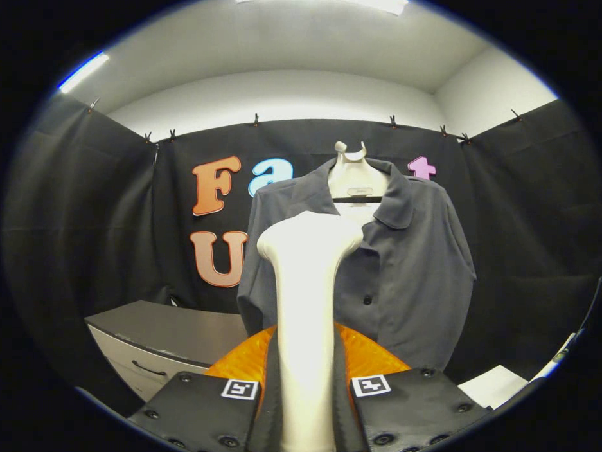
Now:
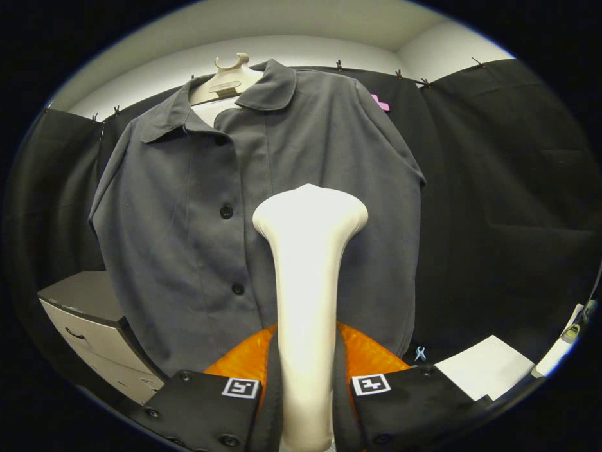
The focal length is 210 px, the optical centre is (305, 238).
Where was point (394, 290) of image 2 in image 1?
[450, 340]
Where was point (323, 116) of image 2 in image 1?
[428, 233]
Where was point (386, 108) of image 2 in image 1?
[433, 170]
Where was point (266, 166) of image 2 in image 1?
[395, 270]
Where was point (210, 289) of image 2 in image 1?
hidden
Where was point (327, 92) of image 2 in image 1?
[430, 209]
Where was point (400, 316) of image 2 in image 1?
[450, 354]
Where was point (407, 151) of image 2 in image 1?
[471, 260]
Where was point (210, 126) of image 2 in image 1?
[359, 235]
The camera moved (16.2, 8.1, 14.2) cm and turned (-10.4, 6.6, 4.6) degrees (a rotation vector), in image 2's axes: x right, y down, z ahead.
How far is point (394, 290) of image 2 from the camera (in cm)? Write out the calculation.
Same point in image 1: (450, 340)
Lens distortion: too large to triangulate
Depth by eye ≈ 21.8 cm
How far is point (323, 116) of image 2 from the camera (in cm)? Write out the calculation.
Same point in image 1: (428, 233)
Lens distortion: too large to triangulate
Depth by eye ≈ 21.9 cm
